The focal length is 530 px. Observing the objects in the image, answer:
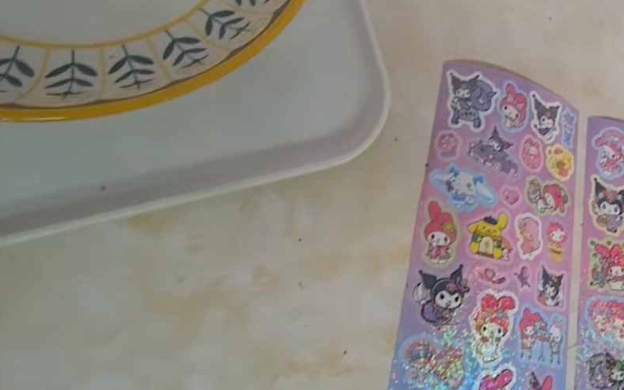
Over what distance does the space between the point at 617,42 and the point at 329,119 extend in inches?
7.56

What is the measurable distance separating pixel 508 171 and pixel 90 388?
187 mm

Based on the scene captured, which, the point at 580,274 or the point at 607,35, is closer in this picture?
the point at 580,274

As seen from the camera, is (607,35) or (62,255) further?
(607,35)

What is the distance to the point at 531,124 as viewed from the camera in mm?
260

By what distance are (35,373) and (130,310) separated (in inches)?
1.20

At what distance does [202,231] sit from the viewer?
0.233m

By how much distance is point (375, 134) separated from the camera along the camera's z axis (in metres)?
0.237

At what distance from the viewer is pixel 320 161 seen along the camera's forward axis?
0.239 m

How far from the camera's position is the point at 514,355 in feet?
0.761

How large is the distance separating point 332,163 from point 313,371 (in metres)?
0.079

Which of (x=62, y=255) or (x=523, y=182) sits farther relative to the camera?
(x=523, y=182)

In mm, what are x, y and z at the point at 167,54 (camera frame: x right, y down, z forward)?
(-53, -53, 234)

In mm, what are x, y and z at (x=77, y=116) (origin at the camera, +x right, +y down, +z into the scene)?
(-71, -25, 200)

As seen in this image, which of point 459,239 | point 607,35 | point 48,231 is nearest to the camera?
point 48,231

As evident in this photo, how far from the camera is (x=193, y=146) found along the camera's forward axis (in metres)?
0.235

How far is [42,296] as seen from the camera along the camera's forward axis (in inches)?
8.75

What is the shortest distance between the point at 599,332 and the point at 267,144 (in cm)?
18.0

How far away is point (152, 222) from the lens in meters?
0.232

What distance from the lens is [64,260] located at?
0.226 meters

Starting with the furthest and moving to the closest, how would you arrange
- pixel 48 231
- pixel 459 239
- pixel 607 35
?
pixel 607 35
pixel 459 239
pixel 48 231

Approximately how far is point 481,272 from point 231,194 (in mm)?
114

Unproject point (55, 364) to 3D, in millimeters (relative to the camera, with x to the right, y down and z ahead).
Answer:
(-81, 52, 218)
